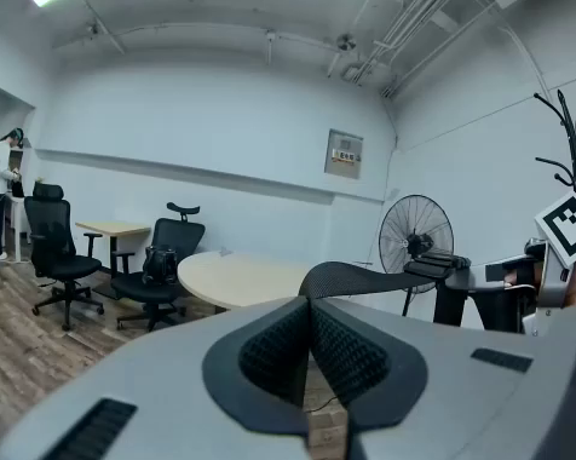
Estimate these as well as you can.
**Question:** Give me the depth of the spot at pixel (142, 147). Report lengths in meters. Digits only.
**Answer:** 1.91

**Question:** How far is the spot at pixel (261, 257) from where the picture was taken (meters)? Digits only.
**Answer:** 1.66

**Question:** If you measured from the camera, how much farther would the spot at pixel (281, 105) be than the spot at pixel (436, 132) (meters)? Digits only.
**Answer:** 0.58

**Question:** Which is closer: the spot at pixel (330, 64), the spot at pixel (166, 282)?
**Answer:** spot at pixel (166, 282)

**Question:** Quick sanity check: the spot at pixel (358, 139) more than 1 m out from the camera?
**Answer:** Yes

